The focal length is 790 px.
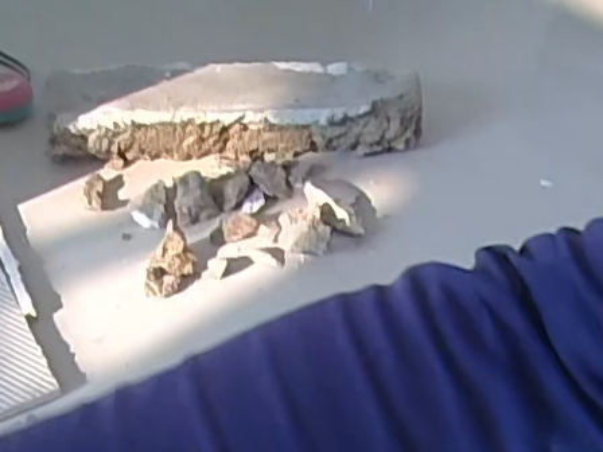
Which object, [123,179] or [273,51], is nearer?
[123,179]

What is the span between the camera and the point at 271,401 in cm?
23.8

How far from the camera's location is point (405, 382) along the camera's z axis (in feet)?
0.795

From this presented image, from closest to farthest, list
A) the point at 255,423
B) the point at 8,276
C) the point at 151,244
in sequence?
the point at 255,423, the point at 8,276, the point at 151,244

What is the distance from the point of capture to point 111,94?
2.394 feet

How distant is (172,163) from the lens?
75.2cm

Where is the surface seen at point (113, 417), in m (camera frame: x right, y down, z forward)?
(-0.059, 0.060, 0.246)

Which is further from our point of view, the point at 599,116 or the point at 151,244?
the point at 599,116

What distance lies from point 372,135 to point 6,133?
0.358 metres

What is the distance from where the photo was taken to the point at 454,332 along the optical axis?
0.809ft

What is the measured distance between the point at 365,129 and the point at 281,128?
80 mm

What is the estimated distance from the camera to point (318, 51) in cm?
284.1

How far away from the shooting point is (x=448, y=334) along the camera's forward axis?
247 millimetres

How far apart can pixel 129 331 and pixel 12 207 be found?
181 millimetres

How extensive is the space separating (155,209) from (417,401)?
1.503ft

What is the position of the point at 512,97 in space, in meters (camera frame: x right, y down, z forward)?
(0.262, -0.160, 0.998)

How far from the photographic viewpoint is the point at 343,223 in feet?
2.242

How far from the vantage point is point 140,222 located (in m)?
0.674

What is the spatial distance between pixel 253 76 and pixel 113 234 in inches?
8.47

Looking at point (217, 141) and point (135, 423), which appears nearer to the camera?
point (135, 423)

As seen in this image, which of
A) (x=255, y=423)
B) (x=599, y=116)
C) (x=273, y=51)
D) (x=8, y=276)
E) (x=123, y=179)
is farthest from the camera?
(x=273, y=51)

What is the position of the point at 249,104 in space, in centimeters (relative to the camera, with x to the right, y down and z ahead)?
(-4.7, -10.9, 71.1)

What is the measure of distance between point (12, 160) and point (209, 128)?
18.9 cm
